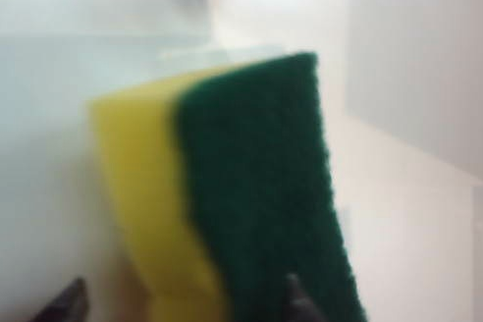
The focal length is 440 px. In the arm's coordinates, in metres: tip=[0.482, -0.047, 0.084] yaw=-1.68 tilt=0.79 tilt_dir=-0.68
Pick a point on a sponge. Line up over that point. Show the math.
Sponge: at (230, 205)
Spot straight below the gripper: (129, 261)
Error right in the image: about 0.023 m
Error up in the image: about 0.018 m
Image right, in the arm's axes = (cos(yaw), sin(yaw)) = (cos(-1.68), sin(-1.68)) = (-0.109, -0.994)
Image up, in the arm's axes = (-sin(yaw), cos(yaw)) = (0.994, -0.109)
Move = error right * image right + error up * image up = 0.023 * (-0.109, -0.994) + 0.018 * (0.994, -0.109) = (0.015, -0.025) m
Goal = tip + move = (0.482, -0.047) + (0.015, -0.025) = (0.497, -0.072) m
Distance to move = sqrt(0.015^2 + (-0.025)^2) = 0.029 m
Lined up before the move (within 0.02 m)? 0.029 >= 0.02, so no
